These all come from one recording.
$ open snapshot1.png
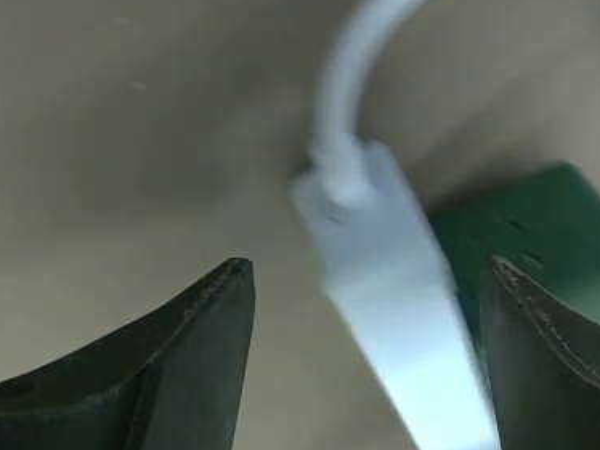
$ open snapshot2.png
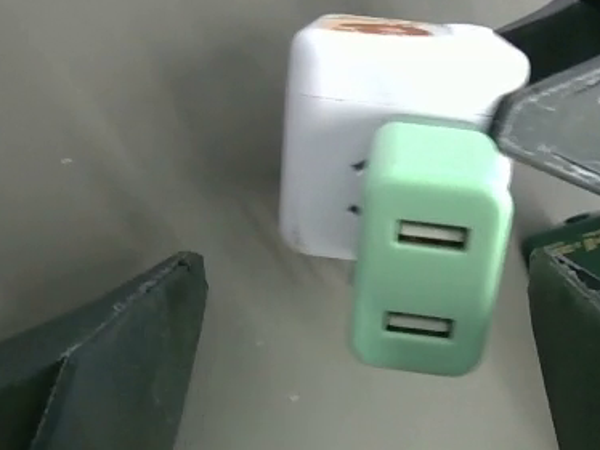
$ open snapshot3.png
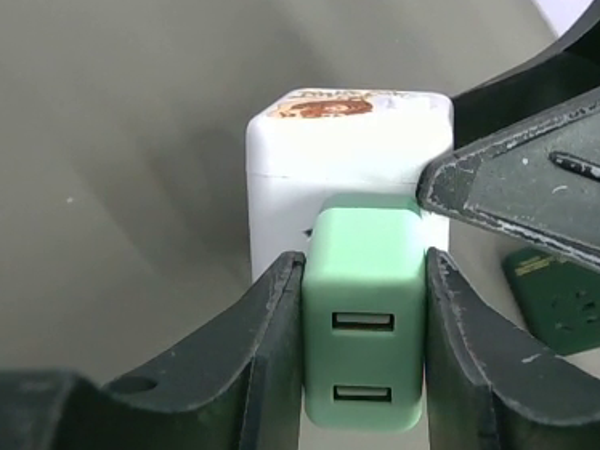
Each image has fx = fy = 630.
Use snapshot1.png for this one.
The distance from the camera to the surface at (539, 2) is 19.1 cm.
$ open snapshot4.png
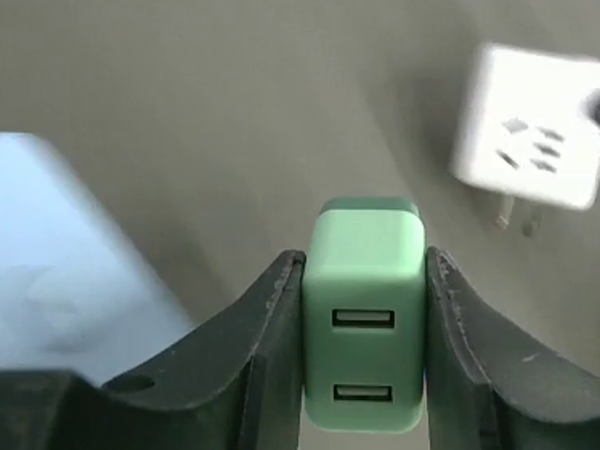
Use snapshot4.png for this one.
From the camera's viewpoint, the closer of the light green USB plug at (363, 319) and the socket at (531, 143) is the light green USB plug.
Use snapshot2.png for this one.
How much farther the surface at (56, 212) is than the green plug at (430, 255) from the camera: 2.7 cm.
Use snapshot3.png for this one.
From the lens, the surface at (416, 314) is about 12.6 cm away.
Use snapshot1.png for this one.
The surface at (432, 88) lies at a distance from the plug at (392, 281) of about 6.5 cm.
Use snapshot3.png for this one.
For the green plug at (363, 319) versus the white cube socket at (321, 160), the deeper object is the white cube socket.
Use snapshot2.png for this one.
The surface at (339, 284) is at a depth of 20.7 cm.
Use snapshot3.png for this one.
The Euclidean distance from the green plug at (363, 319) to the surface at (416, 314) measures 1.1 cm.
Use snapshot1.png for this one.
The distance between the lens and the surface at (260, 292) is 20.0 cm.
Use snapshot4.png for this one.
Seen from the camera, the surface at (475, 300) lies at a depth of 10.8 cm.
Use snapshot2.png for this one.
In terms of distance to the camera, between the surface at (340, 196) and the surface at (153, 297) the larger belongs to the surface at (340, 196).
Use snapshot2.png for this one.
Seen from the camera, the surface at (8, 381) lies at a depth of 7.8 cm.
